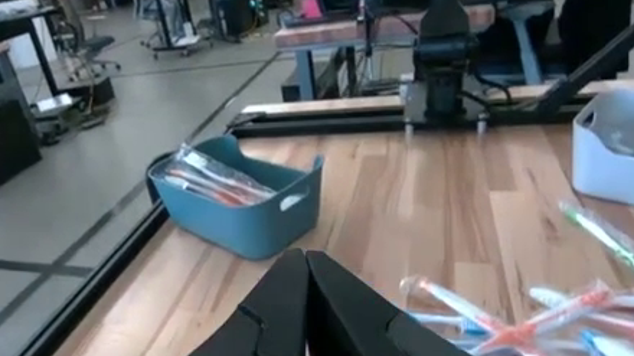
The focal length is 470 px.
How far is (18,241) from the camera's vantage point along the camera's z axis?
2.342 meters

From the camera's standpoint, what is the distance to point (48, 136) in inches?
146.72

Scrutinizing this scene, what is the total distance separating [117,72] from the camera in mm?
5389

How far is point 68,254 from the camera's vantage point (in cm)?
216.6

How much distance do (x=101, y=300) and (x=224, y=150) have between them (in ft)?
0.847

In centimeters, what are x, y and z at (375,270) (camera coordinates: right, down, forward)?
(5.7, 9.4, 47.9)

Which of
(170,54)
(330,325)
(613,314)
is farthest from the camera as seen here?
(170,54)

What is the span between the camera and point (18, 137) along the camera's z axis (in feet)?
10.618

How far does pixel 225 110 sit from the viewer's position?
385.0 cm

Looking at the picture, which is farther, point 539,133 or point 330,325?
point 539,133

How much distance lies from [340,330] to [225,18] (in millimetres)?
5957

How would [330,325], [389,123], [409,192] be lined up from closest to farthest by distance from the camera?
[330,325], [409,192], [389,123]

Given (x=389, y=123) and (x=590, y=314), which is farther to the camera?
(x=389, y=123)

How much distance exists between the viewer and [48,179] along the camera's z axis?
10.060 feet

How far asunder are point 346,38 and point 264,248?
140.2cm

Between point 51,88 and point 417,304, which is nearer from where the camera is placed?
point 417,304

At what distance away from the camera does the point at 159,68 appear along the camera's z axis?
5.298 m

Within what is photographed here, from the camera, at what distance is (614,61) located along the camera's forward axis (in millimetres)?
694

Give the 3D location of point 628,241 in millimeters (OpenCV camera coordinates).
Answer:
(287, 60, 464)

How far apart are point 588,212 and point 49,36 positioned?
5244 millimetres

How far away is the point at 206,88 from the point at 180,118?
0.772 metres

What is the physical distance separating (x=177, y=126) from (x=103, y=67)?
219.4cm

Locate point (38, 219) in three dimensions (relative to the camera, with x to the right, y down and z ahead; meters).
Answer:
(-1.633, 0.242, 2.546)
